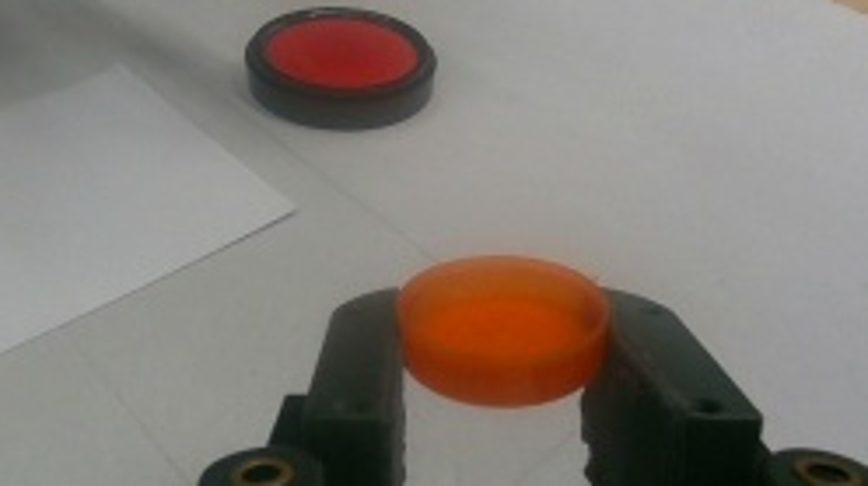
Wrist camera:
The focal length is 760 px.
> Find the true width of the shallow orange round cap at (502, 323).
23 mm
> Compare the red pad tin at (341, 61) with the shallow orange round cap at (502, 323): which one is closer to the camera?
the shallow orange round cap
